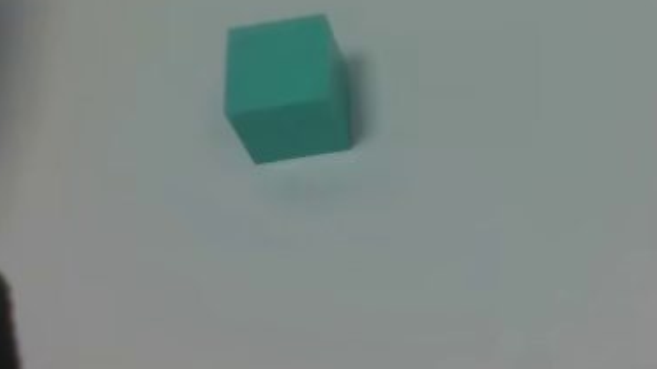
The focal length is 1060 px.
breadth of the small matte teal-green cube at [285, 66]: 5.0 cm
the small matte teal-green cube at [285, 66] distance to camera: 40.7 cm
